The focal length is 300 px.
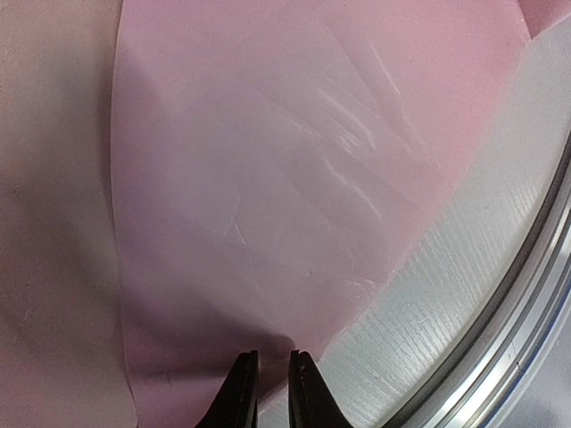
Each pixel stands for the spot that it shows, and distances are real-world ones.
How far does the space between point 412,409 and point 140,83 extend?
0.603 ft

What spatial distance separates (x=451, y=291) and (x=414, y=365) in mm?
39

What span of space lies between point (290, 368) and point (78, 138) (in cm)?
9.6

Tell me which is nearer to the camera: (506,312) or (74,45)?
(74,45)

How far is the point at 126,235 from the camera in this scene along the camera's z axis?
0.277 ft

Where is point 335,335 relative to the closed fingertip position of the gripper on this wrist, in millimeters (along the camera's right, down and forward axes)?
(21, -4, 13)

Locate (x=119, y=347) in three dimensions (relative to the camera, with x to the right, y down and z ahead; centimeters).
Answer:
(-5.3, 4.7, 8.5)

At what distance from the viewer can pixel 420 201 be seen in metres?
0.114

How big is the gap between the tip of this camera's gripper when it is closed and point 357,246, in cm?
4.9

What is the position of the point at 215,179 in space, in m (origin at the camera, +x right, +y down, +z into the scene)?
(-0.019, -0.009, 0.091)

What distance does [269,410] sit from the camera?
0.060 m

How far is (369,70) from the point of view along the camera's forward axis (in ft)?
0.342

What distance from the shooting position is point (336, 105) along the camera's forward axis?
3.98 inches

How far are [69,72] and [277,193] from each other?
8.1 cm

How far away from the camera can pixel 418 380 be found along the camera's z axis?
122mm

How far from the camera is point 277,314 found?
0.100 m

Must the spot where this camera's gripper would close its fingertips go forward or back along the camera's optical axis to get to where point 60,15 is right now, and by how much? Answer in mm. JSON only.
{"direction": "back", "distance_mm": 22}

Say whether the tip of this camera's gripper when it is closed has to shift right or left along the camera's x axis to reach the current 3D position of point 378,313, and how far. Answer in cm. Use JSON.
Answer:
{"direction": "right", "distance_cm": 4.0}

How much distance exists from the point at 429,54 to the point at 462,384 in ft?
0.543

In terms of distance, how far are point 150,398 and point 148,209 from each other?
0.070 meters

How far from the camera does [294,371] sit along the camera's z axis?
3.14 inches

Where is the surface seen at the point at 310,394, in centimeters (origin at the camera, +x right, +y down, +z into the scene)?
(0.8, 4.6, 6.5)

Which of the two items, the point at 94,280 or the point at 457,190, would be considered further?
the point at 457,190

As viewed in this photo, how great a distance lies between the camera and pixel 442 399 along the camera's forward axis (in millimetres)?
120

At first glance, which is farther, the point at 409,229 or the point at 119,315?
the point at 409,229
